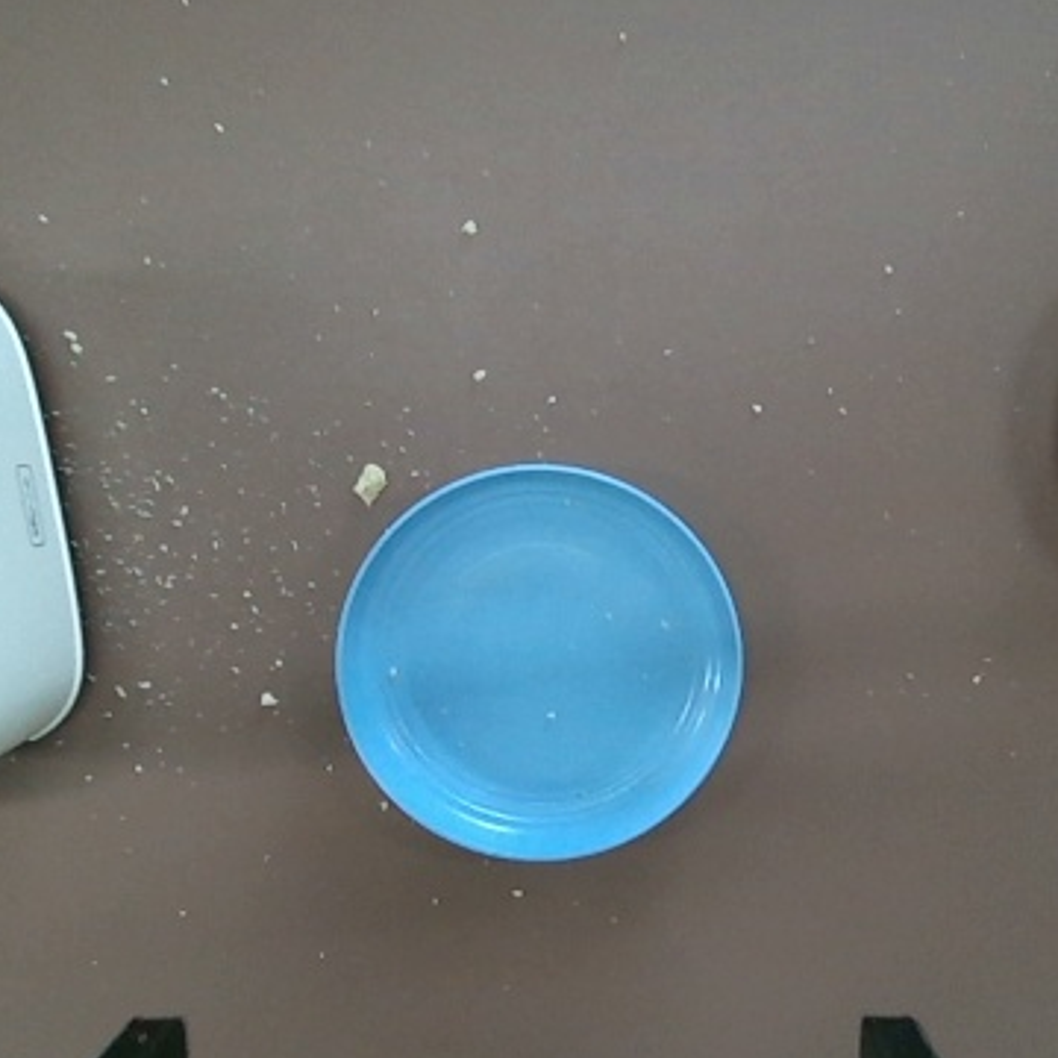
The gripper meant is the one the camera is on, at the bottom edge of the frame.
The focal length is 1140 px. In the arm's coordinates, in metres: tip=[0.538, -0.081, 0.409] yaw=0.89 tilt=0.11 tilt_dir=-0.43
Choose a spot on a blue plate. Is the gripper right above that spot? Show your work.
Blue plate: pixel (542, 630)
Going straight down, the gripper lands at: (556, 575)
Offset right in the image ≈ -0.007 m
Offset up in the image ≈ -0.028 m
Image right, in the arm's axes = (cos(yaw), sin(yaw)) = (cos(0.89), sin(0.89)) = (0.629, 0.777)
Image up, in the arm's axes = (-sin(yaw), cos(yaw)) = (-0.777, 0.629)
Move = offset right · image right + offset up · image up = -0.007 · (0.629, 0.777) + (-0.028) · (-0.777, 0.629) = (0.017, -0.023) m
New position = tip + move = (0.538, -0.081) + (0.017, -0.023) = (0.555, -0.104) m
Length of the move = √(0.017² + (-0.023)²) = 0.029 m
Lined up (within 0.02 m)? 0.029 ≥ 0.02, so no
